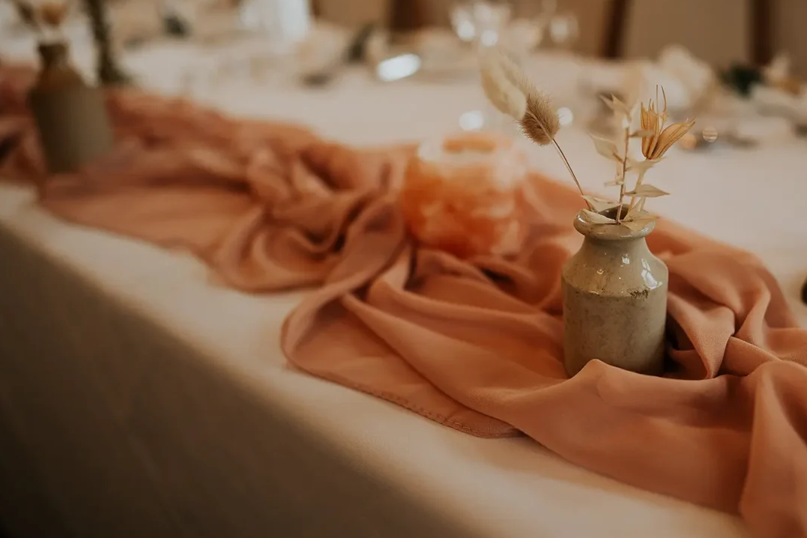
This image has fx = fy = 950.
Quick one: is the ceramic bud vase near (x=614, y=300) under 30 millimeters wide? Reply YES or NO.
NO
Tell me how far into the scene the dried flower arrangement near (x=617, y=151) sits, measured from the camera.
Roughly 514 millimeters
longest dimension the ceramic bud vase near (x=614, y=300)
Roughly 85 millimeters
